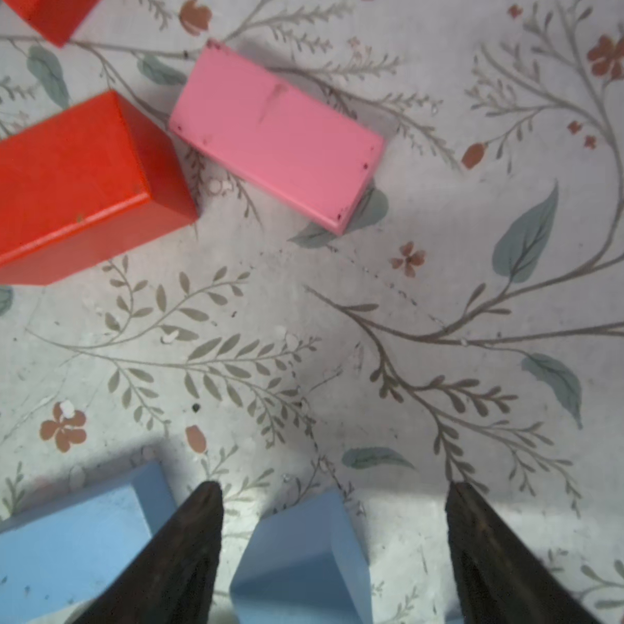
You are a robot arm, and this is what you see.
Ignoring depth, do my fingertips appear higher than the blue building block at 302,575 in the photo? yes
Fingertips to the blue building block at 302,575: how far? 0.020 m
